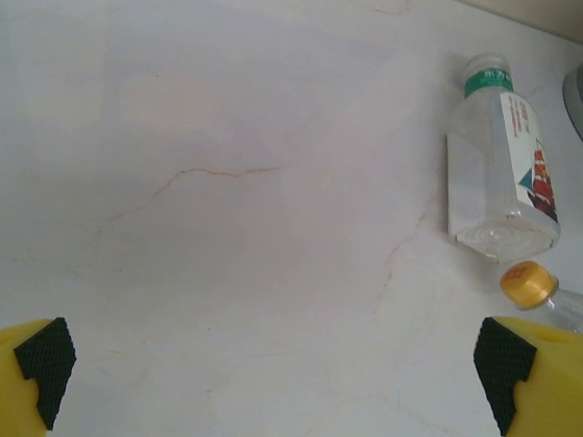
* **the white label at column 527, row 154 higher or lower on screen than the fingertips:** Higher
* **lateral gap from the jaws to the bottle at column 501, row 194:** Right: 15.7 centimeters
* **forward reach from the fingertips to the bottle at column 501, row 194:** 17.7 centimeters
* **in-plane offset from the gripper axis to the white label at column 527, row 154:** Right: 18.6 centimeters / down: 3.4 centimeters
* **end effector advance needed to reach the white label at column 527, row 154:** 20.5 centimeters
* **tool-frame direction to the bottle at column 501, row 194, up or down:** Down
